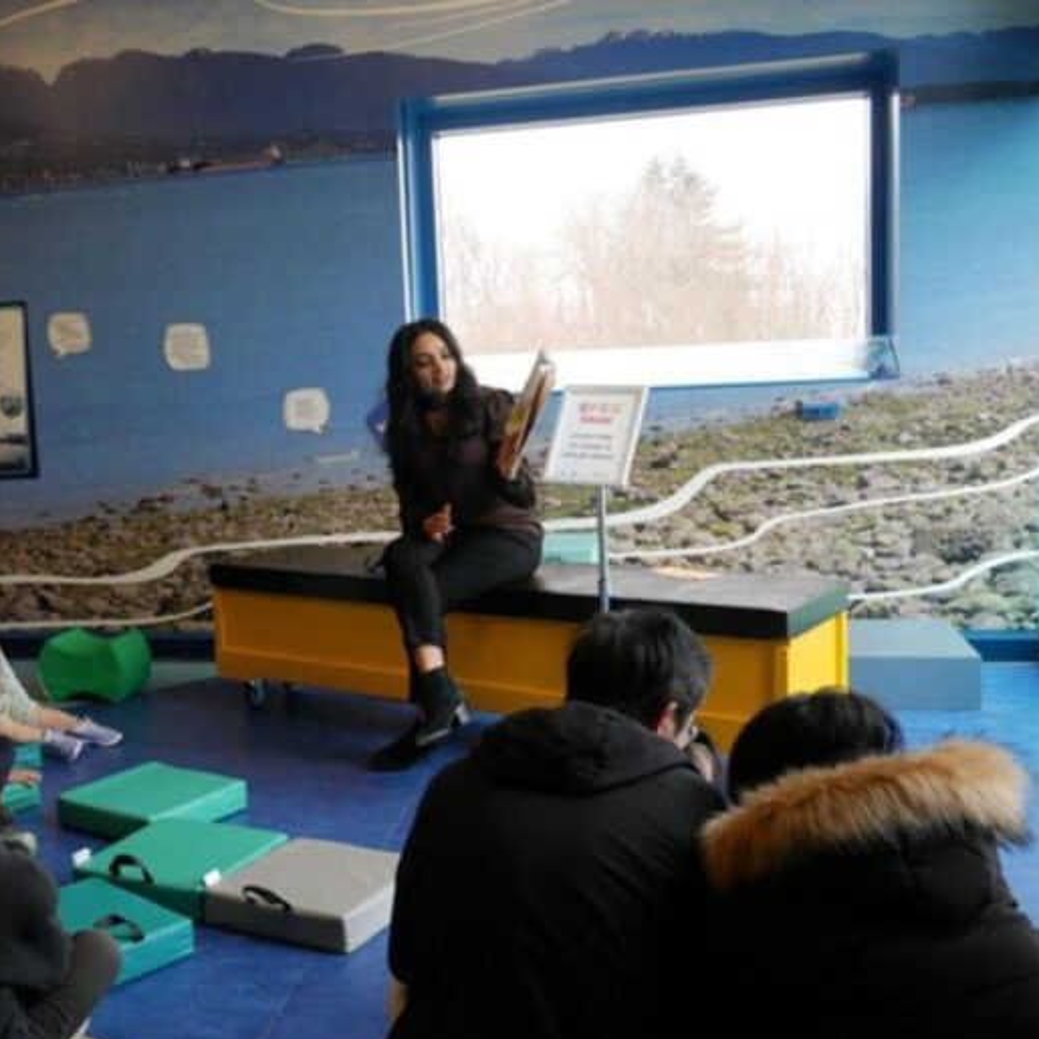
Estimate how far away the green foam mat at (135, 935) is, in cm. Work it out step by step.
Endpoints: (64, 927), (194, 927)
Real size ≈ 29.1 cm
Apparent size = 194 − 64 = 130 px
Focal length ≈ 1370 px
Distance = focal length × real size / apparent size = 1370 × 29.1 / 130 = 306.7 cm
